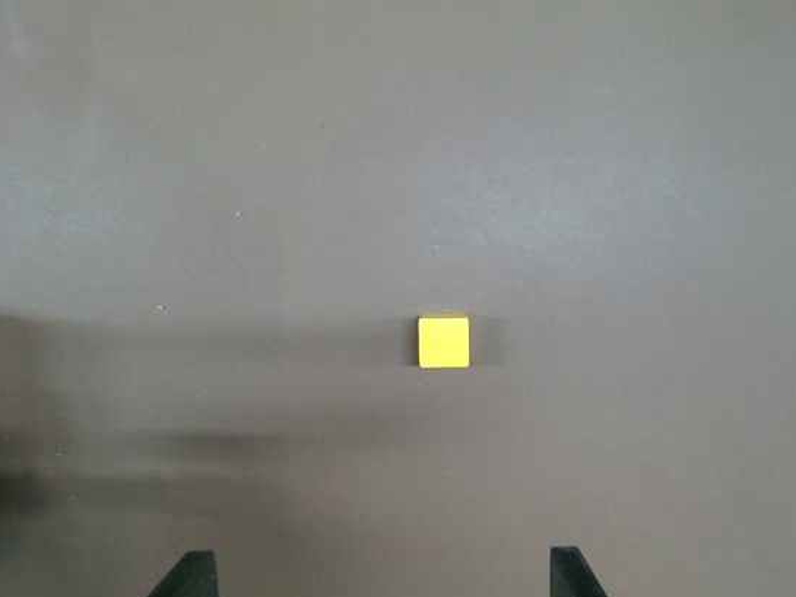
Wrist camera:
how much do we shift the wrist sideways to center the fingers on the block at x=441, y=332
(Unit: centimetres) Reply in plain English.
Lining my fingers up with the block at x=441, y=332 takes a sideways move of 3.5 centimetres to the right.
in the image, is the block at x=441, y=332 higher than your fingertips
Yes.
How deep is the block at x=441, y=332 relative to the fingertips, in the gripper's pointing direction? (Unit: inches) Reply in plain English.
Depth-wise, along the approach, the block at x=441, y=332 lies in front of the fingers by 16.2 inches.
